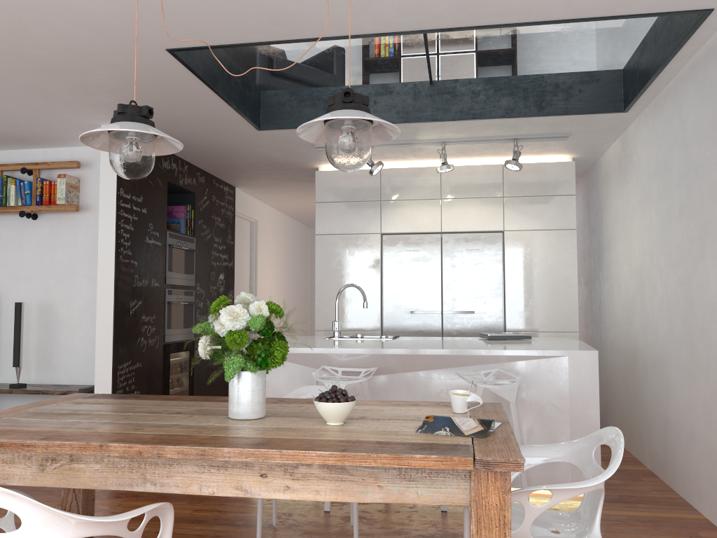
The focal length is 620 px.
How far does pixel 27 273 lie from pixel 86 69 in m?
2.45

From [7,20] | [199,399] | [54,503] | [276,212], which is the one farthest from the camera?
[276,212]

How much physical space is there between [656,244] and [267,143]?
3.10 metres

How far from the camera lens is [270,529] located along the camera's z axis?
3156mm

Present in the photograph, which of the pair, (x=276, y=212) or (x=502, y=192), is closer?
(x=502, y=192)

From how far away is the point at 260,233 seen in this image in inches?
315

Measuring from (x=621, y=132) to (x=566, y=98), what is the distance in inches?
30.5

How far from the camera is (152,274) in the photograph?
5161 millimetres

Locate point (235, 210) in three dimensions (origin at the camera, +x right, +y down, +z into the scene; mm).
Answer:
(-1408, -670, 7116)

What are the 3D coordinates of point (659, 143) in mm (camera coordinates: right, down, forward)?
(1952, -809, 4021)

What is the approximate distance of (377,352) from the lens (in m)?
3.85

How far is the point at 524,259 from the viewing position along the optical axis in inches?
221

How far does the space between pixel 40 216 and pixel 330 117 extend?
4.23 m

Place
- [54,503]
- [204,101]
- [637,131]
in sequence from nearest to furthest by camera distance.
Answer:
[54,503]
[204,101]
[637,131]

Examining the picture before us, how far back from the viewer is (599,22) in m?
3.68

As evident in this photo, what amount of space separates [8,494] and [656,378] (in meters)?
3.90

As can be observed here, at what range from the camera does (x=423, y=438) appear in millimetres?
1846

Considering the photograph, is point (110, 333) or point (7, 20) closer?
point (7, 20)

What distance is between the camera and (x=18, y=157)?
17.8 ft

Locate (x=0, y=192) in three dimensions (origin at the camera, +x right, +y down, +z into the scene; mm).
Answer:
(-2998, -642, 5198)

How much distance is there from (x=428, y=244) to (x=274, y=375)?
2.33 m

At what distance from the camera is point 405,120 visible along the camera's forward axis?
462cm

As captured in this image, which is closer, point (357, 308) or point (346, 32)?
point (346, 32)
